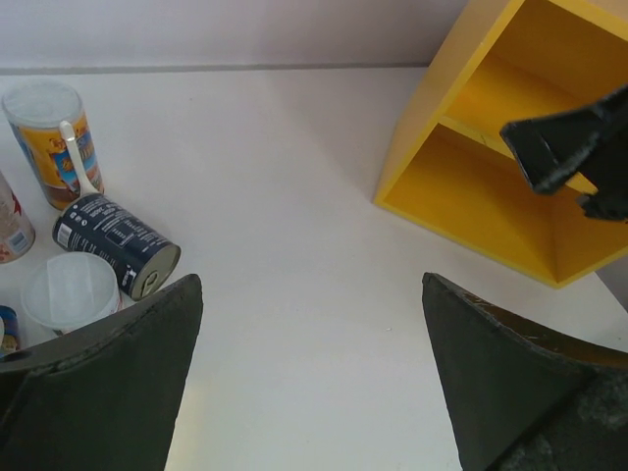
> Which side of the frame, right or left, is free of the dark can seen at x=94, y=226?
right
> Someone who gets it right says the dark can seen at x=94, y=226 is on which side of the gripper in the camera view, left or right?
left
